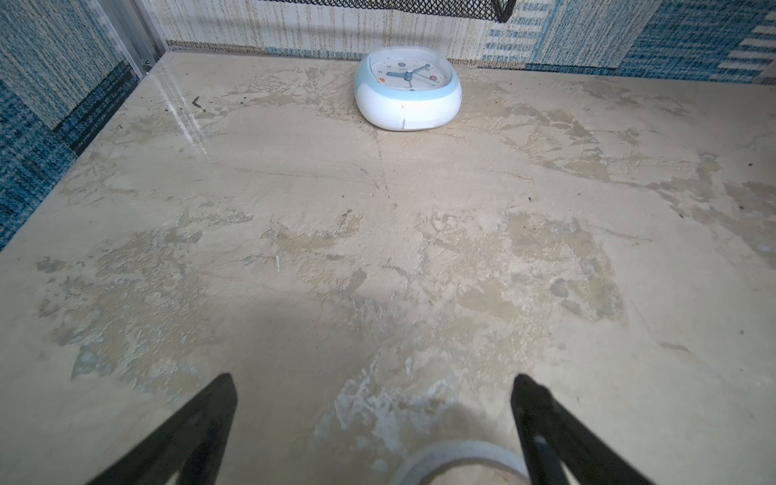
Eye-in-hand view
The white clock at (408,85) lies ahead of the gripper tips, along the gripper axis, by 22.9 cm.
Lining my fingers up with the white clock at (408,85) takes a sideways move of 3.1 cm to the right.
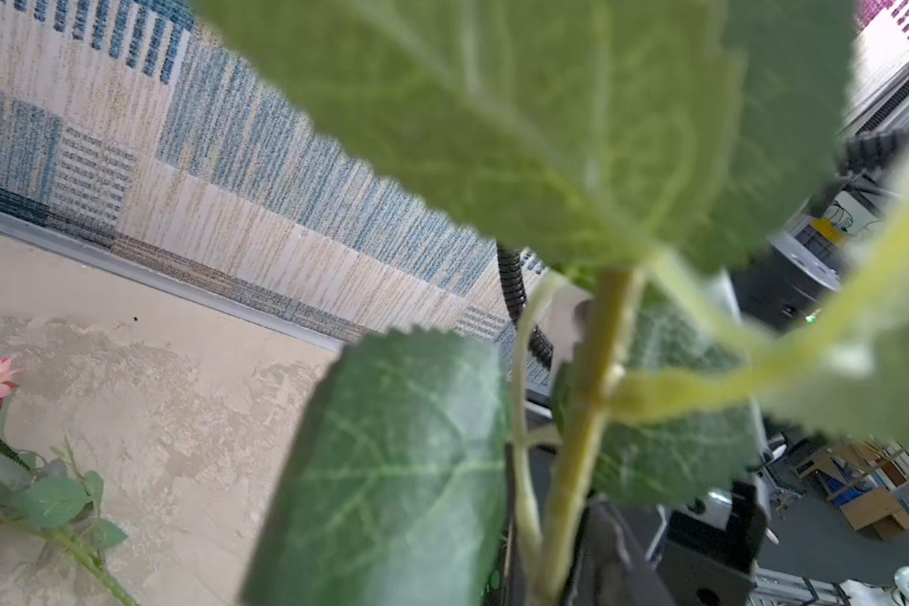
The flower stem at (60,538) lies ahead of the gripper tips, along the gripper axis, by 14.7 cm.
Lining my fingers up with the flower stem at (60,538) takes a sideways move of 29.4 cm to the left.
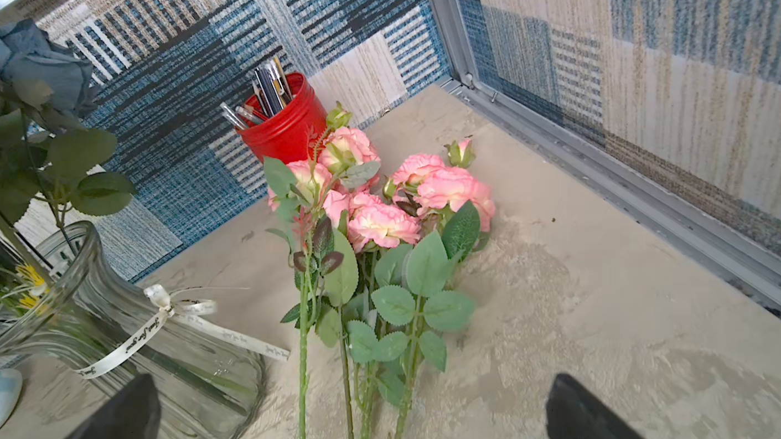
The vase at (89,313) lies ahead of the gripper tips, along the gripper axis, by 13.5 cm.
Lining my fingers up with the vase at (89,313) takes a sideways move of 19.7 cm to the left.
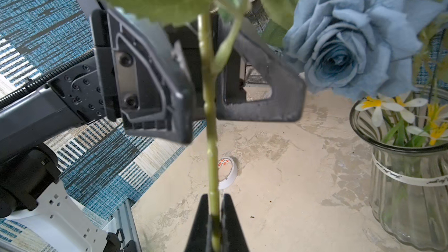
The vase at (420,213) lies ahead of the gripper tips, along the gripper axis, by 9.0 cm.
Lining my fingers up with the vase at (420,213) takes a sideways move of 25.4 cm to the right.
